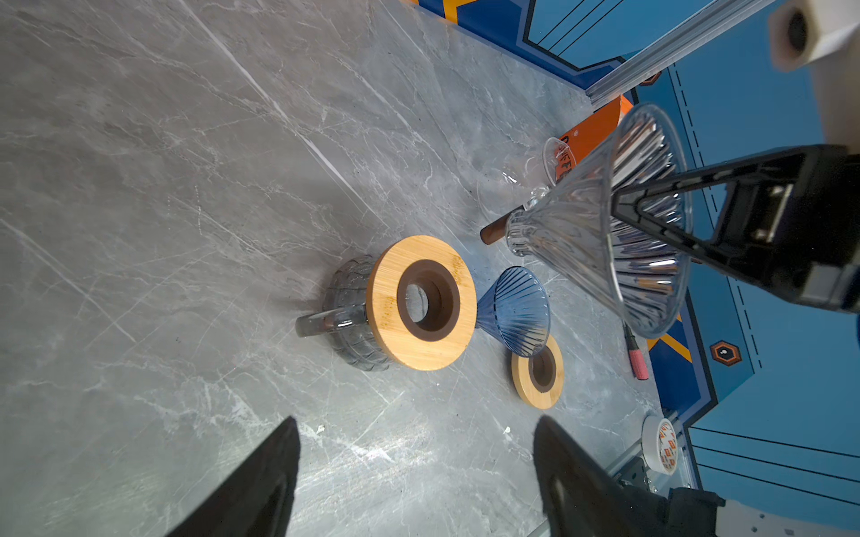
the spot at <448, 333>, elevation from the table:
11 cm
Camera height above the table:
30 cm
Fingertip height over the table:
22 cm
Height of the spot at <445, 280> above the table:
11 cm
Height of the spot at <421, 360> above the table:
11 cm
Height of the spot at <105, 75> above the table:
0 cm
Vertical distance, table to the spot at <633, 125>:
25 cm
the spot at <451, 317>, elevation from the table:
11 cm
